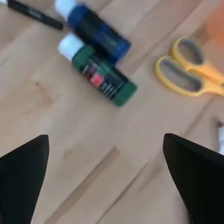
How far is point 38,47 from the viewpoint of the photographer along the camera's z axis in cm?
24.1

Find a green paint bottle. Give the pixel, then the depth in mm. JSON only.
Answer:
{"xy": [101, 74], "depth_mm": 221}

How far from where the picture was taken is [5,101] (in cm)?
22.6

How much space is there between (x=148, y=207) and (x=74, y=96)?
15.9 cm

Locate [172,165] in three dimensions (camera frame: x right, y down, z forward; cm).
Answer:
(2.9, 2.6, 10.2)

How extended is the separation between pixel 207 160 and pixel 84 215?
195 mm

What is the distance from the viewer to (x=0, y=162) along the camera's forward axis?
7.0 cm

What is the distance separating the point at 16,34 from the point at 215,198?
256mm

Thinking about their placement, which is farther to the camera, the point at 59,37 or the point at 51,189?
the point at 59,37

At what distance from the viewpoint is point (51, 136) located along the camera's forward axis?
9.16 inches

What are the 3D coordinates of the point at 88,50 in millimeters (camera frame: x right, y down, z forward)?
(-26, -68, 223)

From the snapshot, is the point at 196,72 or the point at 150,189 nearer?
the point at 150,189

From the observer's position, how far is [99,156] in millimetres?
242

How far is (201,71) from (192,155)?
217mm

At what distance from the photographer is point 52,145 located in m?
0.232

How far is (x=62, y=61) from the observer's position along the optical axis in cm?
24.5

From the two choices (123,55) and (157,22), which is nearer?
(123,55)

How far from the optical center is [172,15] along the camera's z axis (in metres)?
0.284
